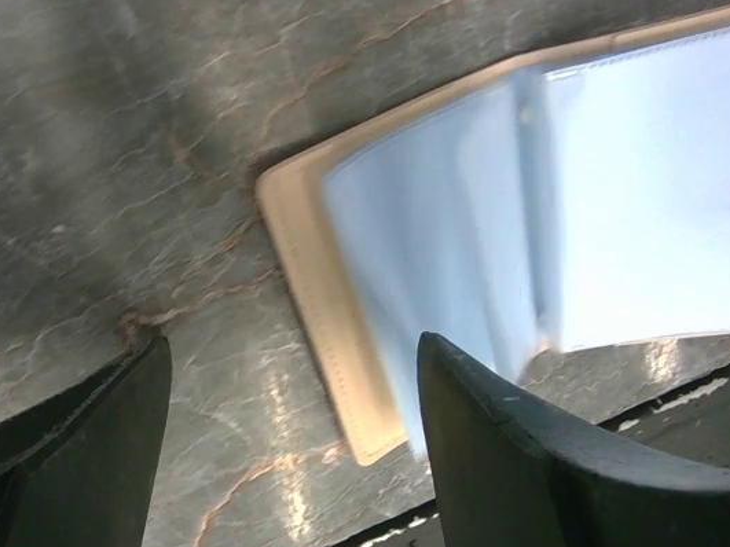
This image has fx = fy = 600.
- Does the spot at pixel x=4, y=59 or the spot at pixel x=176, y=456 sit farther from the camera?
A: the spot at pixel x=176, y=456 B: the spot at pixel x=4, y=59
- A: the spot at pixel x=176, y=456
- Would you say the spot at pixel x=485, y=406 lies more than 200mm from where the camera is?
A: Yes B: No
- B: No
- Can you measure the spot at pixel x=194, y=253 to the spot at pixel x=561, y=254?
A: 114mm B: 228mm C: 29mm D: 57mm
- A: 114mm
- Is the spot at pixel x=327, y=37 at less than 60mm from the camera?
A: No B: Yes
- A: No
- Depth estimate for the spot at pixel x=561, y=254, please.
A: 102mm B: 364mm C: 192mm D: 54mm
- C: 192mm
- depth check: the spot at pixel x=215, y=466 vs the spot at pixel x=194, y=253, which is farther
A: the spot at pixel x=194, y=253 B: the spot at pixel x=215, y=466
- B: the spot at pixel x=215, y=466
